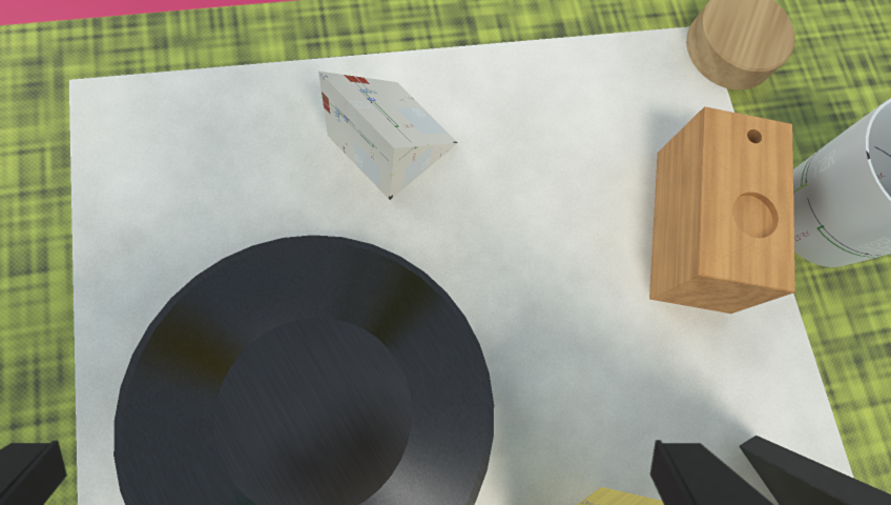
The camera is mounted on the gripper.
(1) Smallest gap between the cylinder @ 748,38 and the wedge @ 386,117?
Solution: 14 centimetres.
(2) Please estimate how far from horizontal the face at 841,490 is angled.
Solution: 90 deg.
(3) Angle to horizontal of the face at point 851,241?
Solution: 86 deg.
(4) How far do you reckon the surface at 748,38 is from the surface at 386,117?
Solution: 20 centimetres.
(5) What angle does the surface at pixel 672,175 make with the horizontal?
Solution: 90 deg.
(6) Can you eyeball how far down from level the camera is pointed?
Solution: 73 deg.
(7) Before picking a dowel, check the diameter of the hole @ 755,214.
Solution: 2 centimetres.
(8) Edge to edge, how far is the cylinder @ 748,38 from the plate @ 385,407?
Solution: 19 centimetres.
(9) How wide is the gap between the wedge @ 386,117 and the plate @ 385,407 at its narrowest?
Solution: 3 centimetres.
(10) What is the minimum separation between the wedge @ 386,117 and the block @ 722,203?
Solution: 10 centimetres.
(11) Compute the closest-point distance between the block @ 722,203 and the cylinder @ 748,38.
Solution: 5 centimetres.
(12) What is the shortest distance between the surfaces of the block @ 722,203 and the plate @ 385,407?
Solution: 9 centimetres.
